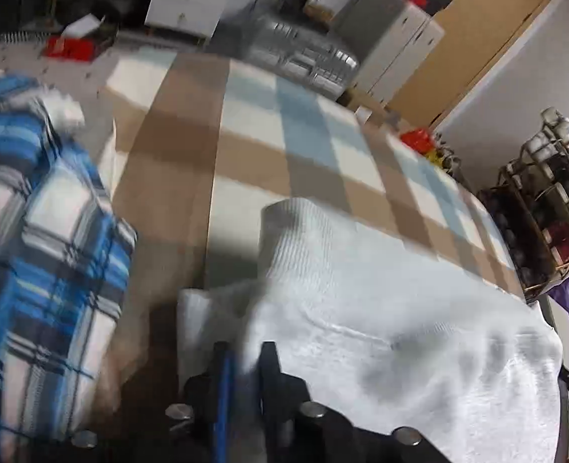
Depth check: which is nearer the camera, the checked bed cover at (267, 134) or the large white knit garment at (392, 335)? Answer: large white knit garment
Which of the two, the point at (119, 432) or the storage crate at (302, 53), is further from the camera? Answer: storage crate at (302, 53)
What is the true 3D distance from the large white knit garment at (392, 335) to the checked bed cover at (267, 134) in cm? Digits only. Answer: 18.2
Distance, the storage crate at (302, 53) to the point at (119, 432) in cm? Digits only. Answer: 133.3
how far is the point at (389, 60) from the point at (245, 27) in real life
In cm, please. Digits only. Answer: 71.3
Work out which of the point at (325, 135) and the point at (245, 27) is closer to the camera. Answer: point at (325, 135)
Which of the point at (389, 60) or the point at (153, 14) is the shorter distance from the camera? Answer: point at (153, 14)
